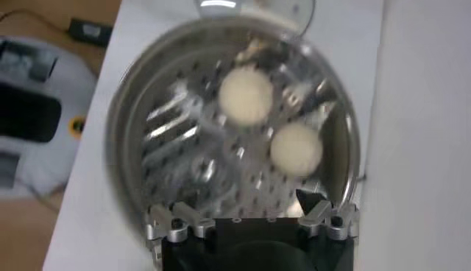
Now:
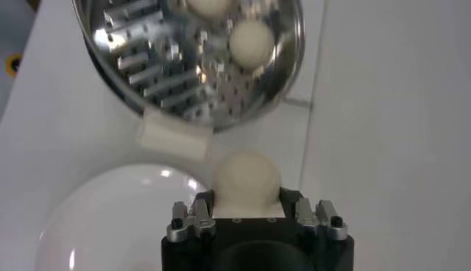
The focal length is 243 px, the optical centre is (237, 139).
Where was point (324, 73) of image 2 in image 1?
[380, 138]
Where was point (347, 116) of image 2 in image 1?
[413, 201]
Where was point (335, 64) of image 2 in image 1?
[395, 131]
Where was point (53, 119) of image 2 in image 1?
[99, 219]
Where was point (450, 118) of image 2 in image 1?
out of view
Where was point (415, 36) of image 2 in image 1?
out of view
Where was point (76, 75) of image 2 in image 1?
hidden
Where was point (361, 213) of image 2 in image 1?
out of view
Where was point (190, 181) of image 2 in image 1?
out of view
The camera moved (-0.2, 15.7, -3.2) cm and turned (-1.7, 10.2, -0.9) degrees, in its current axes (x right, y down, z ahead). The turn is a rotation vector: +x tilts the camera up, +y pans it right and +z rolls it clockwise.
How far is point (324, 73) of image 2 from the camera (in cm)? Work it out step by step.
Same point in image 1: (380, 138)
Lens distortion: small
Without the rotation = (380, 138) rotated by (1.7, -10.2, 0.9) degrees = (327, 133)
Disparity in y = 133 - 73 = 60 px
Pixels from centre = 133 - 139 = -6 px
Depth = (focal length * move down - pixels from centre * move ahead) / disparity = (243 * 15.7 - (-6) * (-3.2)) / 60 = (3815.1 - 19.2) / 60 = 3795.9 / 60 = 63.3 cm
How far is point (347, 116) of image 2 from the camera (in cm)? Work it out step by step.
Same point in image 1: (413, 201)
Lens distortion: small
Without the rotation = (413, 201) rotated by (1.7, -10.2, 0.9) degrees = (352, 190)
Disparity in y = 190 - 116 = 74 px
Pixels from centre = 190 - 139 = 51 px
Depth = (focal length * move down - pixels from centre * move ahead) / disparity = (243 * 15.7 - 51 * (-3.2)) / 74 = (3815.1 - (-163.2)) / 74 = 3978.3 / 74 = 53.8 cm
